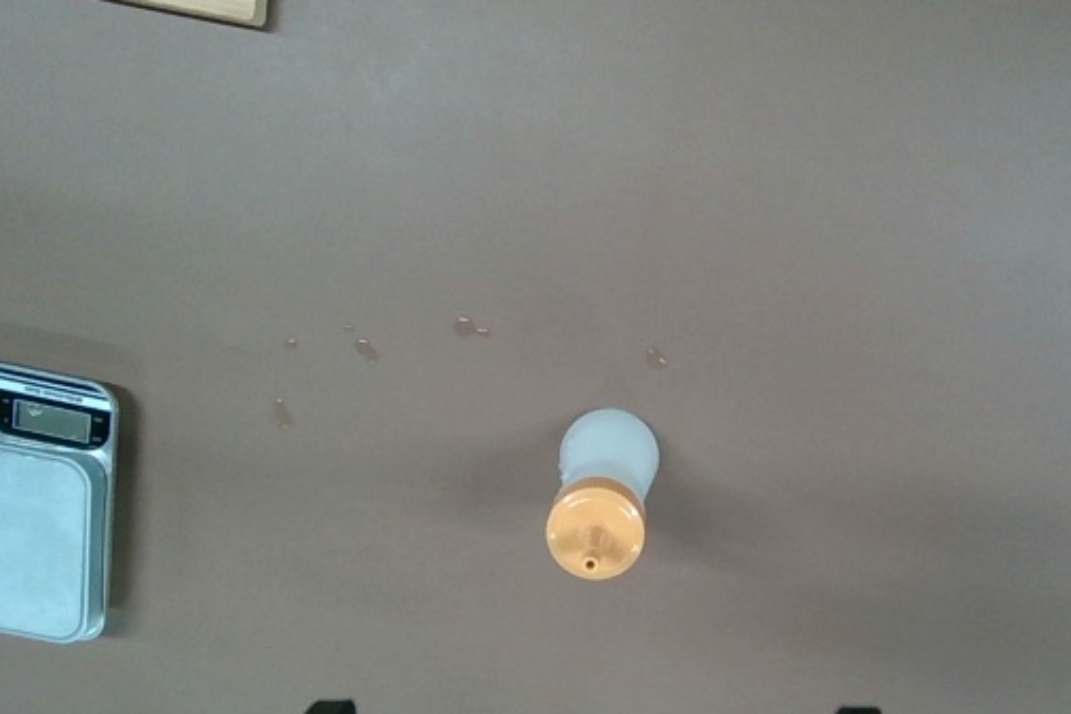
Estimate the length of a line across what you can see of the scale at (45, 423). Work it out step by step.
Real size ≈ 19.8 cm
Opposite edges: (47, 372), (47, 641)
Apparent size = 641 - 372 = 269 px
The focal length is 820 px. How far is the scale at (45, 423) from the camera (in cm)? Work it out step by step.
Distance from the camera = focal length * real size / apparent size = 820 * 19.8 / 269 = 60.4 cm
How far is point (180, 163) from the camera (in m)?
0.554
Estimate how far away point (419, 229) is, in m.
0.561
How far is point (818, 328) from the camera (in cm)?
57.1
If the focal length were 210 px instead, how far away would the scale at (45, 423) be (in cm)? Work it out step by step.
Distance from the camera = focal length * real size / apparent size = 210 * 19.8 / 269 = 15.5 cm
